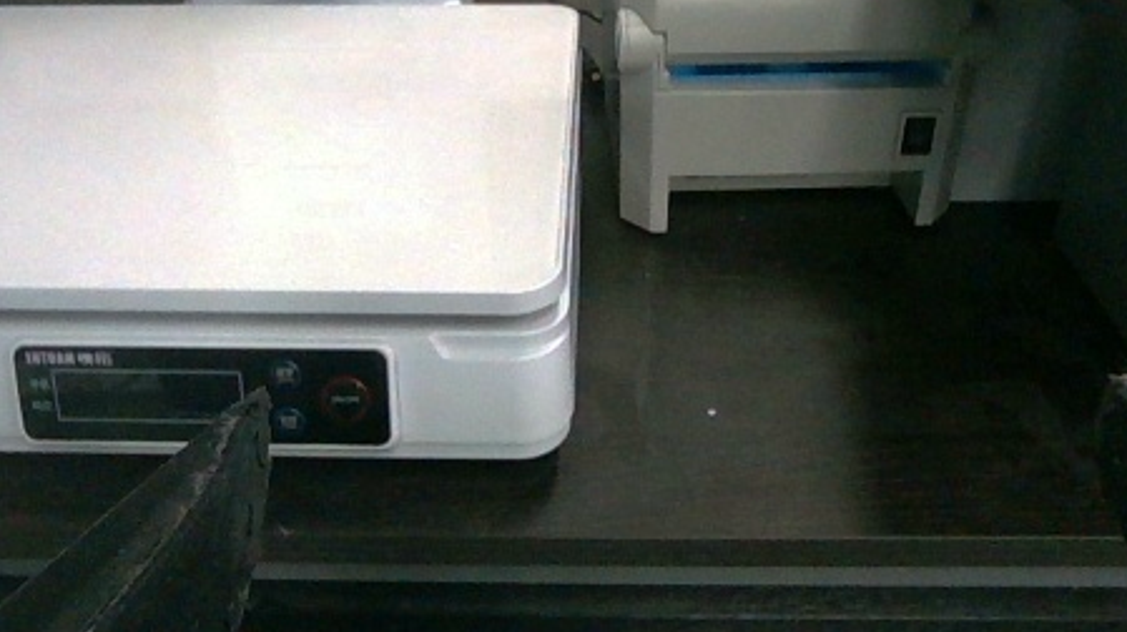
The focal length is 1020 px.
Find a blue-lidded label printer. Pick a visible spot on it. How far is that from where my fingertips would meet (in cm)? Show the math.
Where the fingertips would meet: pixel (667, 429), depth: about 10.1 cm
Blue-lidded label printer: pixel (799, 28), depth: about 47.9 cm
Ahead = object depth - fingertip depth = 47.9 - 10.1 = 37.8 cm
Right of the fingertips: about 9.6 cm
Down from the fingertips: about -10.4 cm
Distance = sqrt(ahead^2 + right^2 + down^2) = sqrt(37.8^2 + 9.6^2 + (-10.4)^2) = 40.4 cm
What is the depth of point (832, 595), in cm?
37.2
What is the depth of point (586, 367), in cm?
44.3
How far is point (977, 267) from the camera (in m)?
0.505
